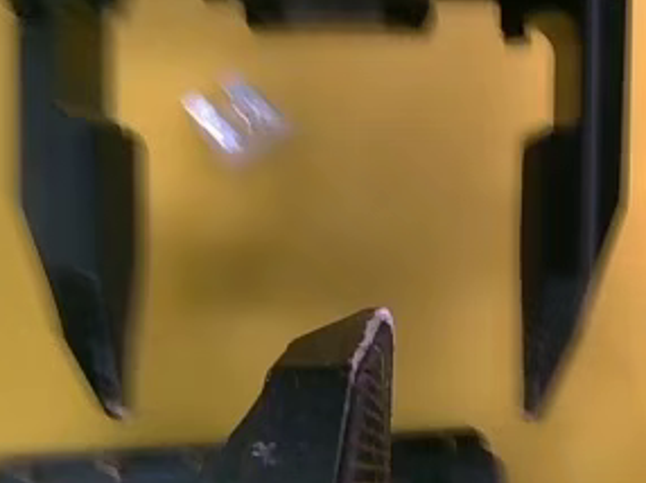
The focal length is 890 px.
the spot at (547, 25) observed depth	0.156 meters
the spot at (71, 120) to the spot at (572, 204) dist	0.083 meters
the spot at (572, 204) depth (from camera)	0.142 meters
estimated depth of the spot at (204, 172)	0.203 meters
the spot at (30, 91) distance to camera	0.152 meters
